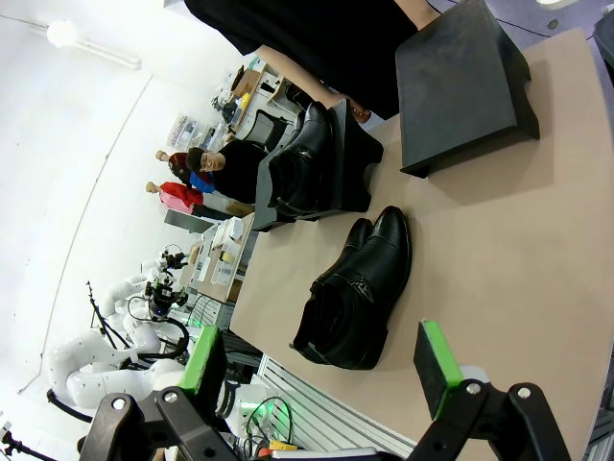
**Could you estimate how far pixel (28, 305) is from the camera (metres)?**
approx. 3.488 metres

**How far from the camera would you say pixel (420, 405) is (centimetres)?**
approx. 39.5 centimetres

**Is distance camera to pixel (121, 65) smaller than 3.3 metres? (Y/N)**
N

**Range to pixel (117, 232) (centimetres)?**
approx. 441.4 centimetres

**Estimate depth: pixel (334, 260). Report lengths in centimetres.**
approx. 74.4 centimetres

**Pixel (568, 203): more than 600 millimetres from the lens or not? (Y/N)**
N

